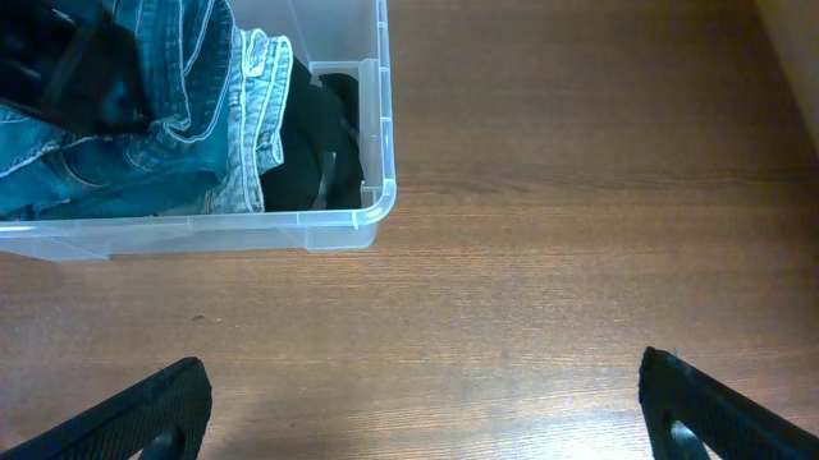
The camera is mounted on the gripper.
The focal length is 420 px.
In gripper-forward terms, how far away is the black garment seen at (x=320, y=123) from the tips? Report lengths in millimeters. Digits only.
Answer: 325
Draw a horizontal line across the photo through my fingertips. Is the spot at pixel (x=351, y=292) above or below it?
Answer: above
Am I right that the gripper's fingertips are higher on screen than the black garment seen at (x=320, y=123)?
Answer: no
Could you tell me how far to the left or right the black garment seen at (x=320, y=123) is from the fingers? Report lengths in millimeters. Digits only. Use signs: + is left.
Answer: +83
